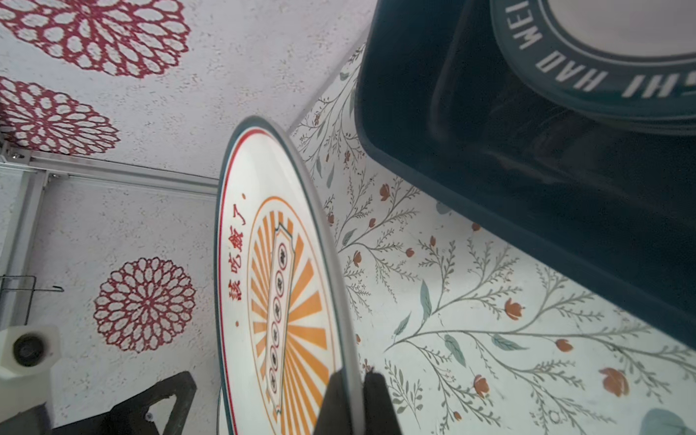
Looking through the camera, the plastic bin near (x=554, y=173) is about 17.9 centimeters away.
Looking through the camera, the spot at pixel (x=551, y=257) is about 11.4 centimeters away.
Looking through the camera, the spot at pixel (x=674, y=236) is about 13.3 centimeters away.
